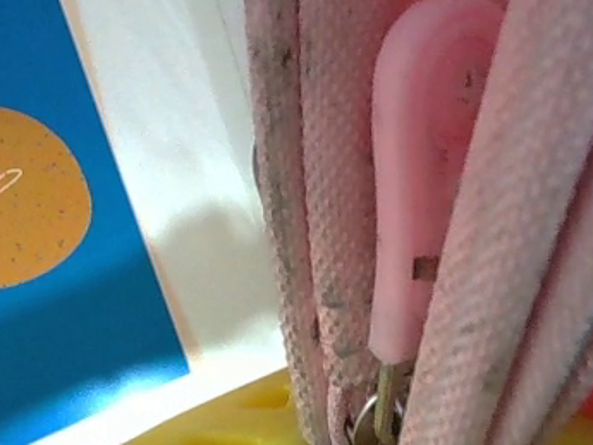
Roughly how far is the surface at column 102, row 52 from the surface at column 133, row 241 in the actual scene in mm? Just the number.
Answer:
181
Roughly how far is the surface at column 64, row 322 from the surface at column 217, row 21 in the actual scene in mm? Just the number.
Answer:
321
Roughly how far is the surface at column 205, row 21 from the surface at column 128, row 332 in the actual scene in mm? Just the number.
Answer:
312
